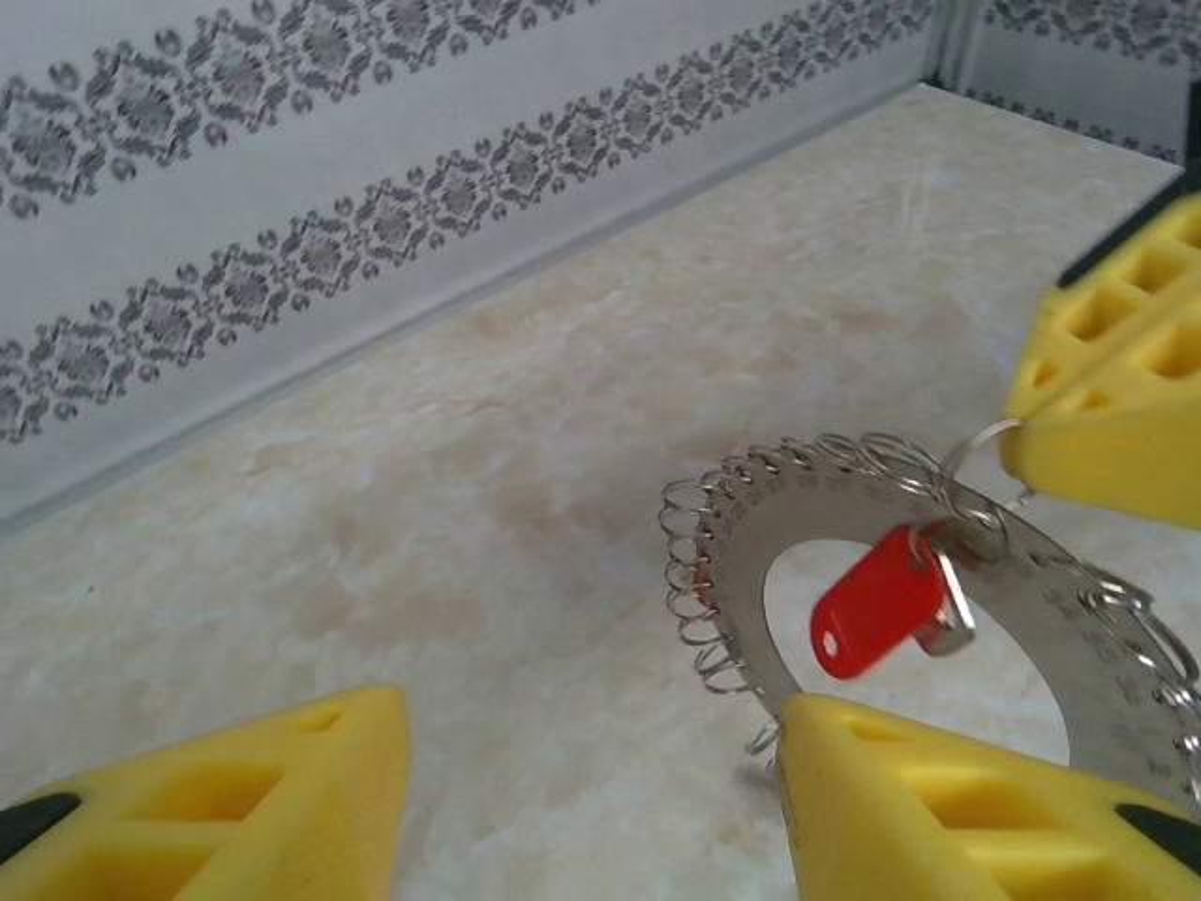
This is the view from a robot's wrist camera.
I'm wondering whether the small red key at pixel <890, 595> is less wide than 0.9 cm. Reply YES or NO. NO
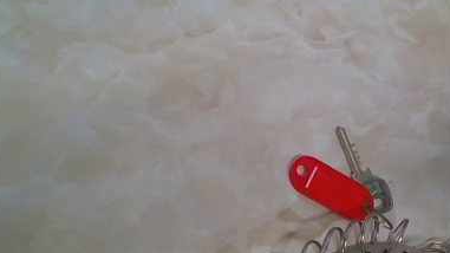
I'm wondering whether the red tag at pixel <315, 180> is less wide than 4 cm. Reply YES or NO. YES
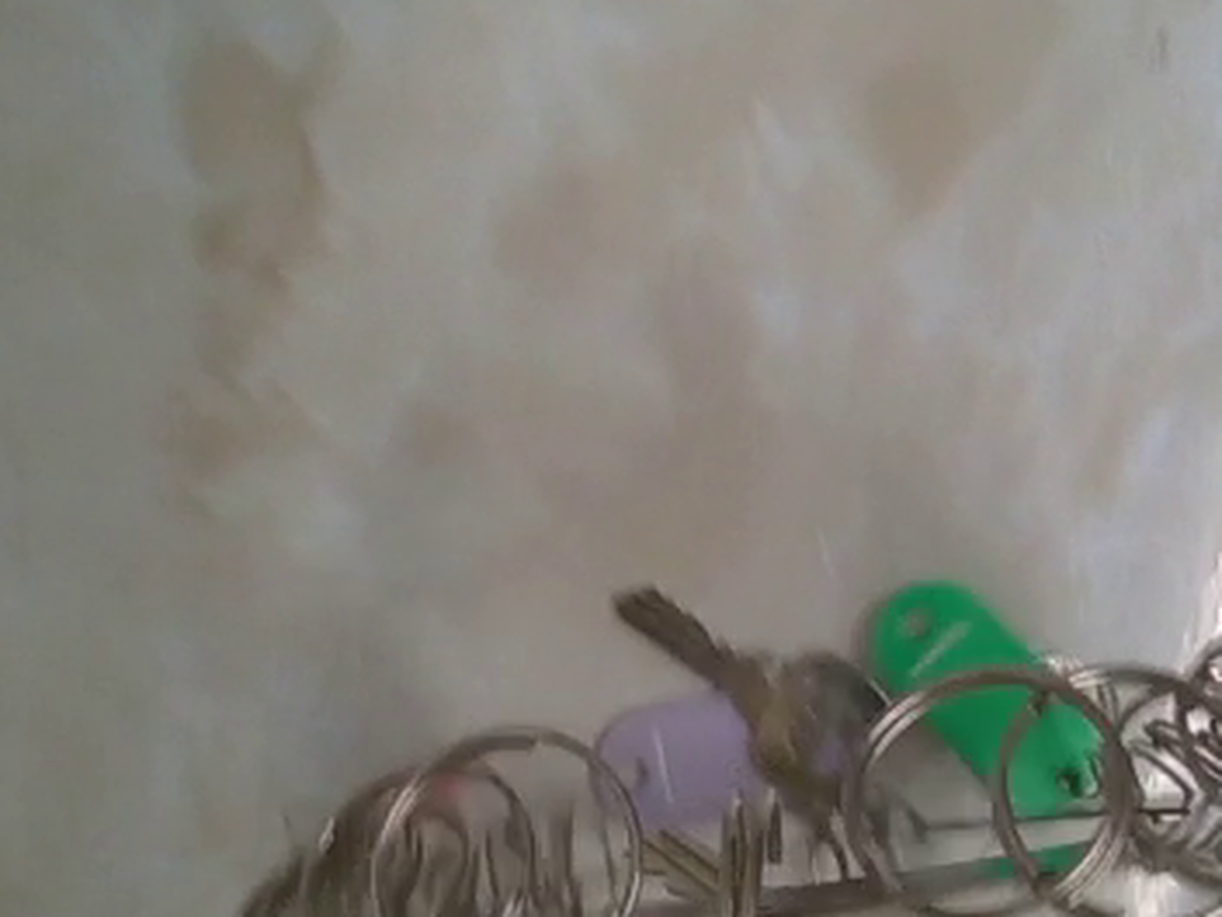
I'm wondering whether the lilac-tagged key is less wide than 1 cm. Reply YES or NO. NO
